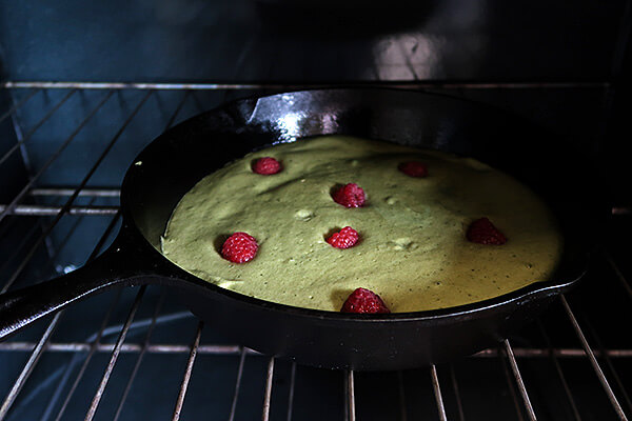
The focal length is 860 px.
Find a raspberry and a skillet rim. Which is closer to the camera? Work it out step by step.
Raspberry: at (363, 302), depth ≈ 45.8 cm
Skillet rim: at (356, 317), depth ≈ 40.3 cm
Compare the depths: 40.3 < 45.8
Closer: skillet rim
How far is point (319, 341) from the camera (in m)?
0.424
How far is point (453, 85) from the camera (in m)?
0.677
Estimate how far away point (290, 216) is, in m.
0.560
